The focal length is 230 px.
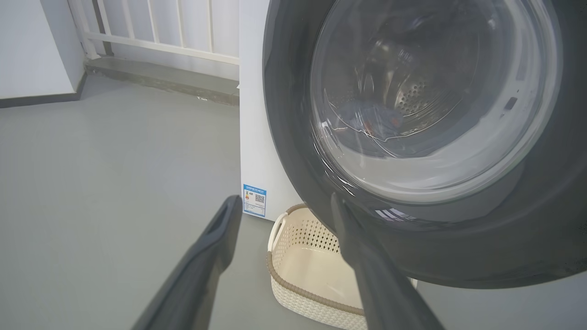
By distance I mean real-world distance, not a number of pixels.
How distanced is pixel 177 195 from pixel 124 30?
3.514ft

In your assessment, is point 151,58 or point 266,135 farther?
point 151,58

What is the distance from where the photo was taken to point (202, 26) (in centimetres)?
104.3

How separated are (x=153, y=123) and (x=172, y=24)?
0.506 m

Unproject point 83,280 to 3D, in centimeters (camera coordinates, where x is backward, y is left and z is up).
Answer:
(-45.1, 44.4, -25.5)

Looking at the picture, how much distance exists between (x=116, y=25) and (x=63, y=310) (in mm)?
1342

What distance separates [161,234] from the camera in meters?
0.566

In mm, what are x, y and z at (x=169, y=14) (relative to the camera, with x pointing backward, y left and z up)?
(-1045, 593, 696)

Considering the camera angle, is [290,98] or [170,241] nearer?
[290,98]

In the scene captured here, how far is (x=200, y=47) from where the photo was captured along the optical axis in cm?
110.6

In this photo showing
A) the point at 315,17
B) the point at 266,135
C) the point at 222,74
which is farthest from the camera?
the point at 222,74

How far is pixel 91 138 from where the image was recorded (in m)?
0.861

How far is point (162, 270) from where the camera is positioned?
49.3 centimetres

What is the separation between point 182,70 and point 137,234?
1.022 meters

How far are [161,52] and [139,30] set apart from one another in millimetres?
136

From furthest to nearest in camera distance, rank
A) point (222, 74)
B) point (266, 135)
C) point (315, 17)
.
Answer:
point (222, 74) → point (266, 135) → point (315, 17)

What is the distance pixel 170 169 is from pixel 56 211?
1.021ft

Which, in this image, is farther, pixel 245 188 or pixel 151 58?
pixel 151 58

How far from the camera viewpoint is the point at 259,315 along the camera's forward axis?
44.5 centimetres

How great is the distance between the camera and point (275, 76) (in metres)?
0.382

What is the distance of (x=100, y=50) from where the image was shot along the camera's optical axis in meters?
1.261

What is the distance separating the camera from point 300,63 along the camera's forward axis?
14.68 inches

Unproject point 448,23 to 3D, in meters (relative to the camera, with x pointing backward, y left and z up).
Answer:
(-0.326, -0.231, 0.205)
